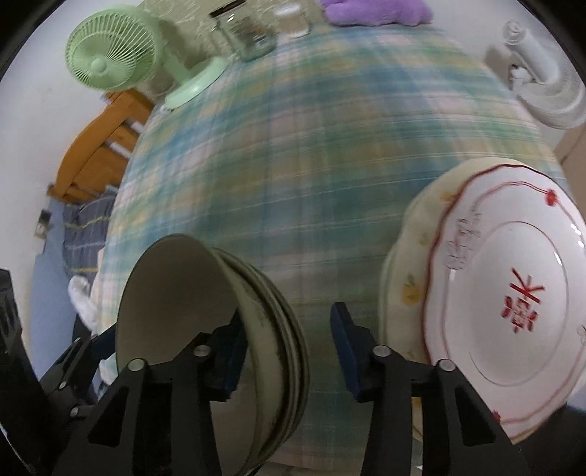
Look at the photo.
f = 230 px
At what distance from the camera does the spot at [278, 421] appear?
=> approximately 6.8 centimeters
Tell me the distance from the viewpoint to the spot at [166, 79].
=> approximately 41.7 centimeters
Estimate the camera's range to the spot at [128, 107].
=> approximately 43.1 centimeters
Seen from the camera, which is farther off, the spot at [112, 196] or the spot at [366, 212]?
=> the spot at [112, 196]
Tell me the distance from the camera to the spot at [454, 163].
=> approximately 15.2 centimeters
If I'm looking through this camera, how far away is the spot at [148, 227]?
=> approximately 27.0 centimeters
